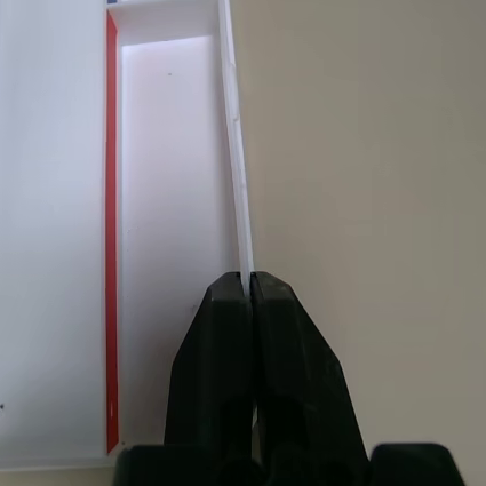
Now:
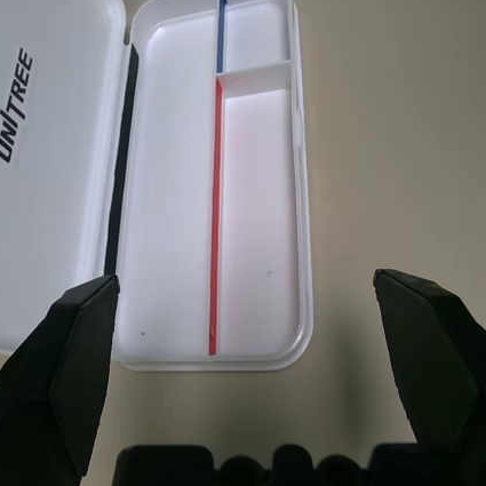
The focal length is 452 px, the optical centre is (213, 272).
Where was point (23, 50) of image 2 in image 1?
out of view
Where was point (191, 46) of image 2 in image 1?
out of view
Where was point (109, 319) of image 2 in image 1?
on the gripper
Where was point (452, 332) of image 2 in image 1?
on the gripper
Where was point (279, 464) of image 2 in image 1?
on the gripper
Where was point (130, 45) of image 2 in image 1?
out of view
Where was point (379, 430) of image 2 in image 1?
out of view
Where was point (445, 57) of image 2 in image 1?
out of view
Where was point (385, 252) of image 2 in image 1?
out of view
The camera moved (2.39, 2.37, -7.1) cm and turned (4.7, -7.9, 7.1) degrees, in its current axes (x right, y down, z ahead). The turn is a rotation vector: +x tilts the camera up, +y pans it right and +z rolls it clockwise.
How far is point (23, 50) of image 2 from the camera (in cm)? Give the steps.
In image 1: out of view, so can't triangulate
Depth ≈ 18.4 cm
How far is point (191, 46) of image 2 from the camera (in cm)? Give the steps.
In image 1: out of view, so can't triangulate
Depth ≈ 23.5 cm
